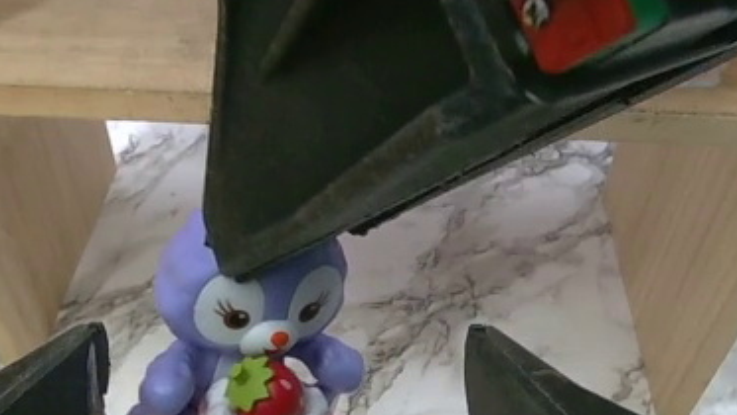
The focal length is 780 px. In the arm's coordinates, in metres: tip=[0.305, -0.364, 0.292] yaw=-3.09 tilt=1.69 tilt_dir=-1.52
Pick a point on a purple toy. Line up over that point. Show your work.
Purple toy: pixel (249, 319)
Going straight down, the gripper lands at: (284, 346)
Gap right in the image ~ -0.005 m
Gap up in the image ~ -0.006 m, ignoring height (the point only appears above the landing spot because of the viewpoint)
Image right, in the arm's axes = (cos(yaw), sin(yaw)) = (cos(-3.09), sin(-3.09)) = (-0.999, -0.052)
Image up, in the arm's axes = (-sin(yaw), cos(yaw)) = (0.052, -0.999)
Move = gap right * image right + gap up * image up = -0.005 * (-0.999, -0.052) + (-0.006) * (0.052, -0.999) = (0.005, 0.006) m
Target = tip + move = (0.305, -0.364) + (0.005, 0.006) = (0.310, -0.358) m
Distance to move = sqrt(0.005**2 + 0.006**2) = 0.008 m
Lined up before the move (within 0.02 m)? 0.008 < 0.02, so yes
